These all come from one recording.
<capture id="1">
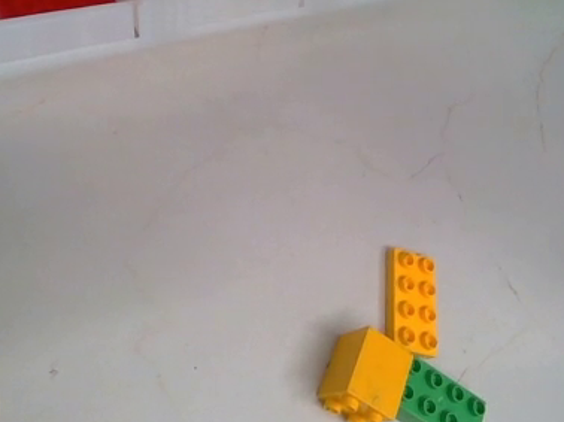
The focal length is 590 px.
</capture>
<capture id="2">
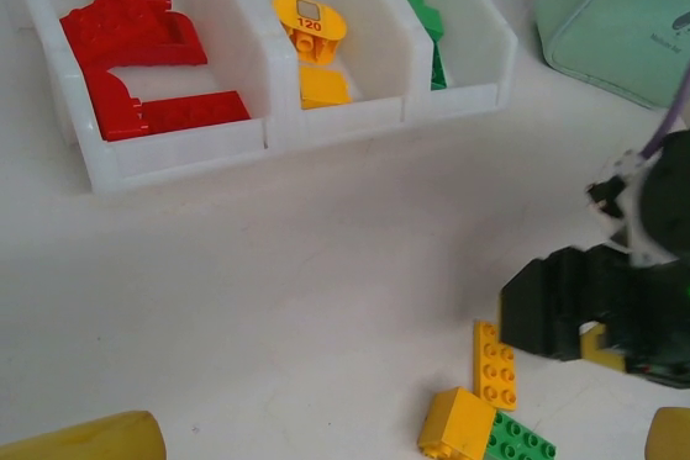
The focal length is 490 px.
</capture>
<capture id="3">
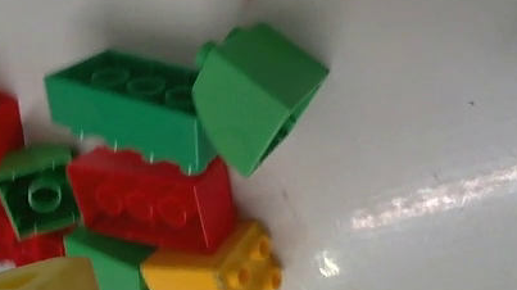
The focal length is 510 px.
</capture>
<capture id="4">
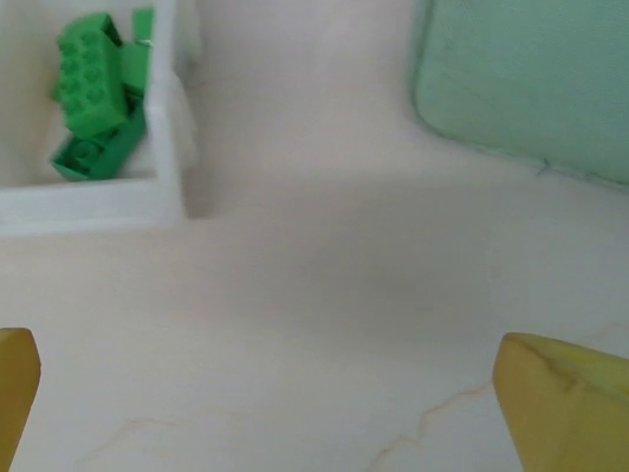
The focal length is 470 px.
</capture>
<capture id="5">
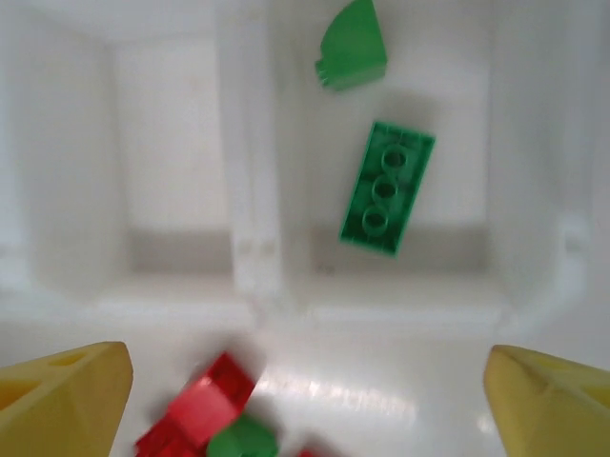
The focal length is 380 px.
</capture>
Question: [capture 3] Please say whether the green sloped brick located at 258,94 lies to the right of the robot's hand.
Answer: No.

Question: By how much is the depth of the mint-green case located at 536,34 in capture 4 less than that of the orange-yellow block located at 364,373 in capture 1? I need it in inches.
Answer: 4.2

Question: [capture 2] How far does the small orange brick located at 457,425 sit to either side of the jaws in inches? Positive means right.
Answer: 1.4

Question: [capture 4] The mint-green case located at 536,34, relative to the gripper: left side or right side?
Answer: right

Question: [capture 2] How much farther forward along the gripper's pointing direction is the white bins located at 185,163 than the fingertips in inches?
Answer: 8.5

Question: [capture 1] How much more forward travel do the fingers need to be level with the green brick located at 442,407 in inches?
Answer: 6.6

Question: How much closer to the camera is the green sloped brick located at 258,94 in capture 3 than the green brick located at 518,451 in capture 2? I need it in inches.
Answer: 7.5

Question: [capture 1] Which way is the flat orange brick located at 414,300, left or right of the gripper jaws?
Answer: right

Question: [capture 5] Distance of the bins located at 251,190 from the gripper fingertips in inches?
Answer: 2.9

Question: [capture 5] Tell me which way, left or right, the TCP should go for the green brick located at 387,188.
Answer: right

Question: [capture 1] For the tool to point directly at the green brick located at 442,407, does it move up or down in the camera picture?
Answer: down

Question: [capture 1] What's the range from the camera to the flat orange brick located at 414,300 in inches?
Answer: 14.3

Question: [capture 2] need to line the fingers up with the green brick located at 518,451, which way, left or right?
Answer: right

